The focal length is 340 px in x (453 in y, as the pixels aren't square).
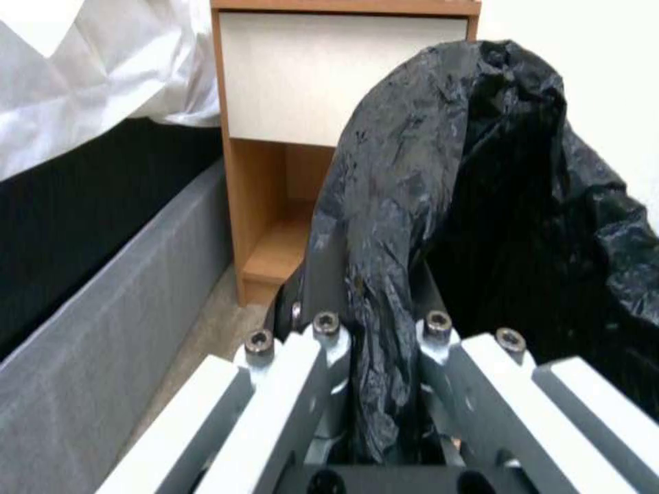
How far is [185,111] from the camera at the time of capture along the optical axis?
56.8 cm

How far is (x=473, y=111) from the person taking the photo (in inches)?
5.89

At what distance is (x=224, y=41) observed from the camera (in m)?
0.519

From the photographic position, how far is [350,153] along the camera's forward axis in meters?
0.135

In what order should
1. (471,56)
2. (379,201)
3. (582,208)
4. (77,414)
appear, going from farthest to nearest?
1. (77,414)
2. (582,208)
3. (471,56)
4. (379,201)

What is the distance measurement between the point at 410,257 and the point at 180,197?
603 mm

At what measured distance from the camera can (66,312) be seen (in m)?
0.400

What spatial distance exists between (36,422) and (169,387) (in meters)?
0.228

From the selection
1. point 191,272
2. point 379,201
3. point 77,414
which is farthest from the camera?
point 191,272

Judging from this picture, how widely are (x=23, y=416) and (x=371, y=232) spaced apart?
0.406 meters

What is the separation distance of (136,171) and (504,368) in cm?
55.6

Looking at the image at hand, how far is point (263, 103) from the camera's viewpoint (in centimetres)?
54.3

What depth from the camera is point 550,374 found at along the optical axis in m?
0.077

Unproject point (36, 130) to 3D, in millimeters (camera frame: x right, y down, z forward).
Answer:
(-260, -76, 297)

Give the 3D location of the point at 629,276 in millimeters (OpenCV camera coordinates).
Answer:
(161, 13, 177)

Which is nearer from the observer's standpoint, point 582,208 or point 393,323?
point 393,323

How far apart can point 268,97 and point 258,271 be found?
0.892 feet

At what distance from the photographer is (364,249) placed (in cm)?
10.6

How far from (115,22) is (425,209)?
392mm

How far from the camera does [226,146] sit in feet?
1.918

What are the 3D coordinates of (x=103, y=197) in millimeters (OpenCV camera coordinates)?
(-306, -48, 453)

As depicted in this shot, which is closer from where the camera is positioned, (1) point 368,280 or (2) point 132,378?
(1) point 368,280

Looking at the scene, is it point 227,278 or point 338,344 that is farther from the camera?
point 227,278
